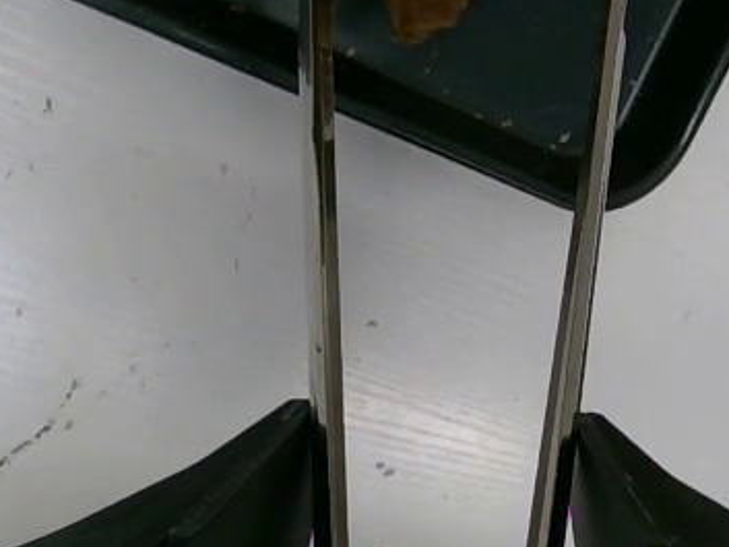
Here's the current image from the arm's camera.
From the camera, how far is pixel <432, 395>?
0.311 metres or so.

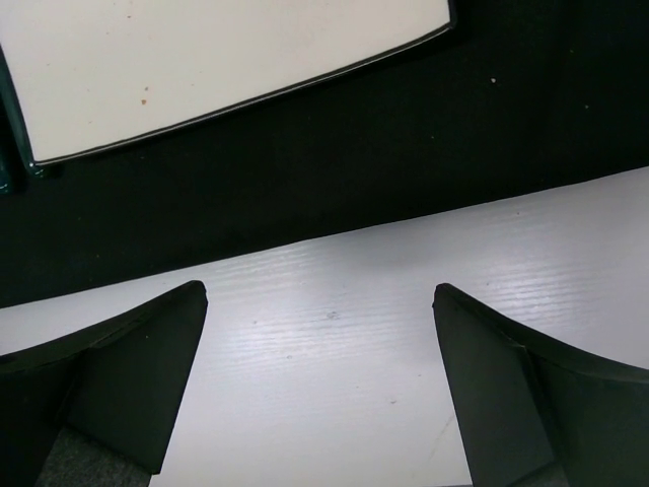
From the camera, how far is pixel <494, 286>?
0.199 metres or so.

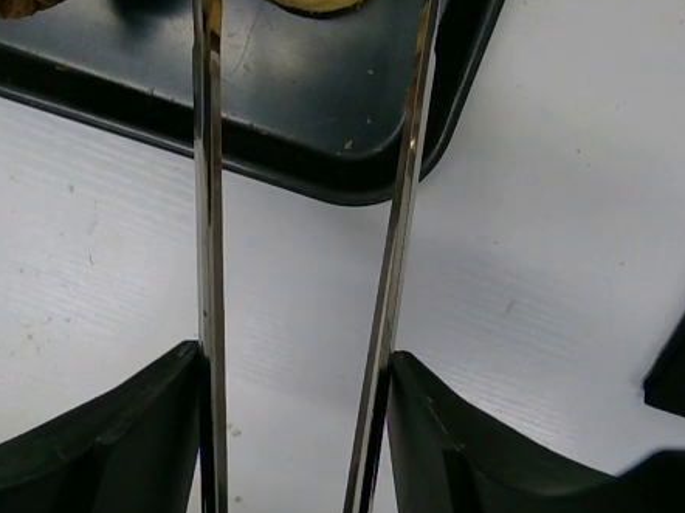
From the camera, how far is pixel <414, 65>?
0.242 metres or so.

